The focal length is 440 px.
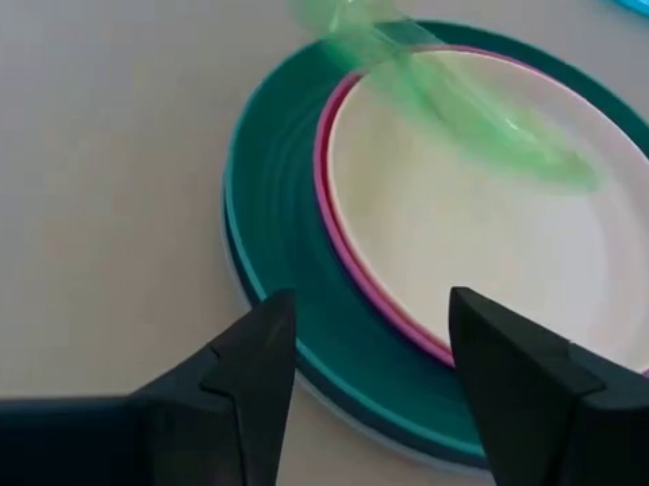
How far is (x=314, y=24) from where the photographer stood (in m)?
0.315

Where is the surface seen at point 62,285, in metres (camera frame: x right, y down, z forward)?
(-0.118, 0.019, 0.197)

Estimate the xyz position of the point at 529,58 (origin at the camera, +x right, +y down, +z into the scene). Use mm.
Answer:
(125, -113, 265)

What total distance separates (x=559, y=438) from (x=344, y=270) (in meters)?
0.119

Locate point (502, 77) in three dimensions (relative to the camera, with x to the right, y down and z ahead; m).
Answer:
(0.097, -0.090, 0.238)

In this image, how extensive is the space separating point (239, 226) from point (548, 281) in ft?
0.475

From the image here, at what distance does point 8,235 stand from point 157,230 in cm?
6.6

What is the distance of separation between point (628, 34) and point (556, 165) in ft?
0.796

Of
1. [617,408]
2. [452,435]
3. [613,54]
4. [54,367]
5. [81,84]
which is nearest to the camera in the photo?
[617,408]

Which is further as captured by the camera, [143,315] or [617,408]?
[143,315]

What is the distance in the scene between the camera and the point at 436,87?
0.235 metres

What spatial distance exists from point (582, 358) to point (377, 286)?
0.098m

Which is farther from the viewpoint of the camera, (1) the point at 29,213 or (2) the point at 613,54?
(2) the point at 613,54

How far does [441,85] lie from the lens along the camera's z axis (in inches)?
9.27

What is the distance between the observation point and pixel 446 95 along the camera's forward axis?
0.237 meters

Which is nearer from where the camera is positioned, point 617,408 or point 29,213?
point 617,408

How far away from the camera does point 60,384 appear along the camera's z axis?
17.7 centimetres

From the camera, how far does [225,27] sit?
0.299 meters

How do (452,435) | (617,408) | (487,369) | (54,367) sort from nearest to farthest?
(617,408), (487,369), (452,435), (54,367)

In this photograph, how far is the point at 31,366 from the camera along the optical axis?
0.586 ft

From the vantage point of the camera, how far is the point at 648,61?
362mm

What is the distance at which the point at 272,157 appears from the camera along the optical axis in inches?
8.22

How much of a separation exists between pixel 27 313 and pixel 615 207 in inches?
11.32
